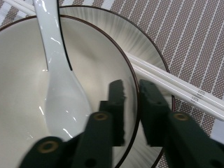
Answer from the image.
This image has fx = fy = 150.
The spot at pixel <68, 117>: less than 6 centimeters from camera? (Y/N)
N
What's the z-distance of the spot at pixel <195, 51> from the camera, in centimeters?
Approximately 16.4 centimeters
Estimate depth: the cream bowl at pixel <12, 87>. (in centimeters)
Approximately 10.9 centimeters
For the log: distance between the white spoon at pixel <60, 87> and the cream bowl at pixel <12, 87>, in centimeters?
Approximately 3.5 centimeters
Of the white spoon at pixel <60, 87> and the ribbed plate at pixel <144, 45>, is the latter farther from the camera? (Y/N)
Y
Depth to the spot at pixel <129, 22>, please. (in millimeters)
Approximately 142 millimeters
